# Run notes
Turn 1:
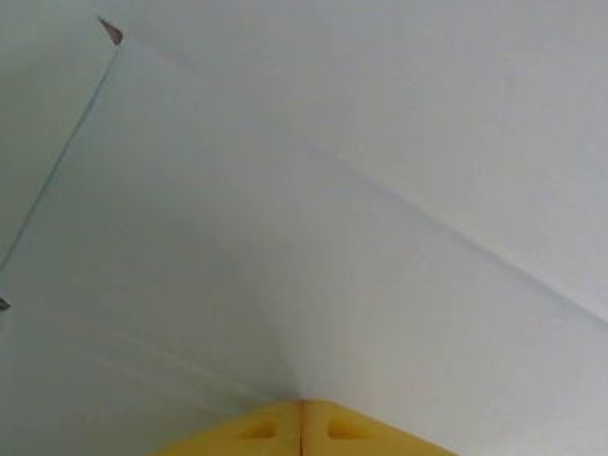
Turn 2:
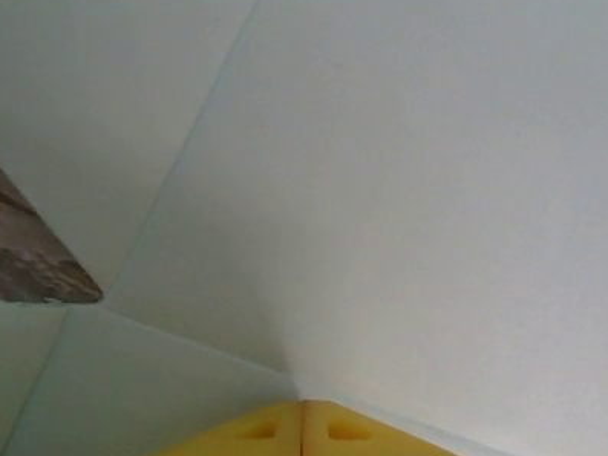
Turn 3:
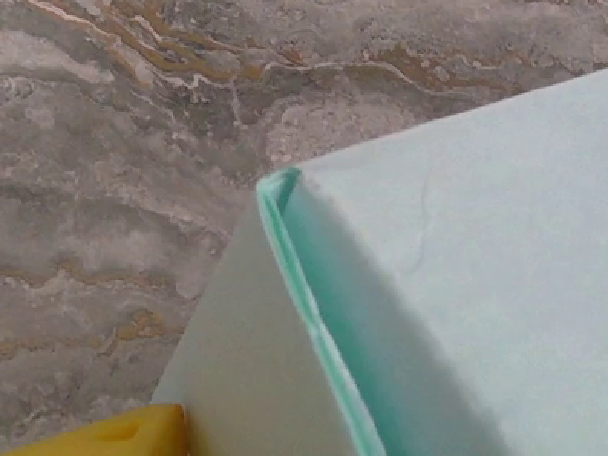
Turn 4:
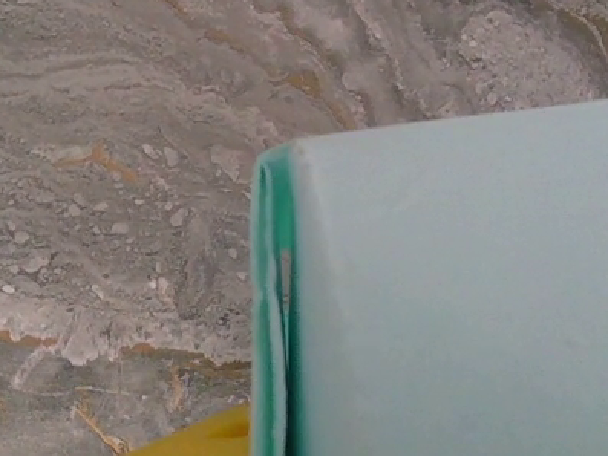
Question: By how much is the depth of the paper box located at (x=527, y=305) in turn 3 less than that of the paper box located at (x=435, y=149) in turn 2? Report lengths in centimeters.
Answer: 4.0 cm

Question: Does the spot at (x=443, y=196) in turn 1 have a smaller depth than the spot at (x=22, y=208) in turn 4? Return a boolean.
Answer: True

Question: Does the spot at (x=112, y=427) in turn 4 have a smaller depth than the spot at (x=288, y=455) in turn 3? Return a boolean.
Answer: False

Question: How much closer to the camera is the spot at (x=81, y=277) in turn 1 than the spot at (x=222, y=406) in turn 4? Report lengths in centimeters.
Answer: 8.7 cm

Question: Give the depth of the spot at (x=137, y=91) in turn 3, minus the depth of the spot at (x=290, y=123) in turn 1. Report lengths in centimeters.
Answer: 6.6 cm

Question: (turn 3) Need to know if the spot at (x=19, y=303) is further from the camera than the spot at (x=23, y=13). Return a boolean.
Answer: False

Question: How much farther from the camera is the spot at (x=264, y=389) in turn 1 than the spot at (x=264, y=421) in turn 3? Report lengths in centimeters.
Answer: 2.1 cm

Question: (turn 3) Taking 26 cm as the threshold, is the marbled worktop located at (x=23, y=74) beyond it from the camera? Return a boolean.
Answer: False

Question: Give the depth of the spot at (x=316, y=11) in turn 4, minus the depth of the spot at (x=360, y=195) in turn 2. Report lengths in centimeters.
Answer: 8.2 cm

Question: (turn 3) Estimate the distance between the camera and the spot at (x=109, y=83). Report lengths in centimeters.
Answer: 15.5 cm

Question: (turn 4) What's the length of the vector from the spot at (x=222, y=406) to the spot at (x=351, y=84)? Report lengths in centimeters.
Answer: 10.2 cm

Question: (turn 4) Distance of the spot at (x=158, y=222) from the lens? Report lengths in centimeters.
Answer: 16.4 cm

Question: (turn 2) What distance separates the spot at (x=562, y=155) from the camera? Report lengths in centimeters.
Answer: 12.1 cm

